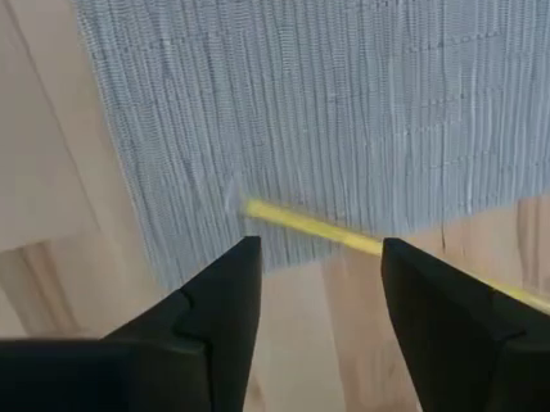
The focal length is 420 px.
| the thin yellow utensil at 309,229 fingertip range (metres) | 0.106 |
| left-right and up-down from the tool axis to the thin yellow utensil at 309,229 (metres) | 0.003 to the right; 0.042 down |
